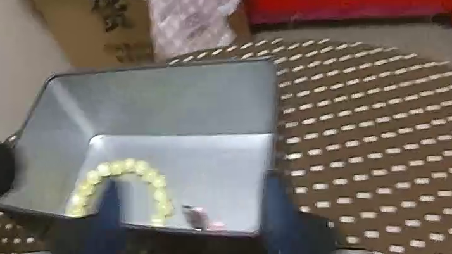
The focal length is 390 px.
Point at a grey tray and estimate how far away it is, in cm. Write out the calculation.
Pixel: (198, 121)
Edge pixels: (21, 130), (273, 150)
Span in the image = sqrt((273 - 21)^2 + (150 - 130)^2) = 253 px
Physical span: about 15.2 cm
Distance from the camera = focal length * physical span / span in the image = 390 * 15.2 / 253 = 23.4 cm
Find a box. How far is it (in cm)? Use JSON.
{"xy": [100, 33], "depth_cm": 99.7}
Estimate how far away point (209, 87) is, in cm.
21.8
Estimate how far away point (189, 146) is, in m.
0.254
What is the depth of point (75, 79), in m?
0.234
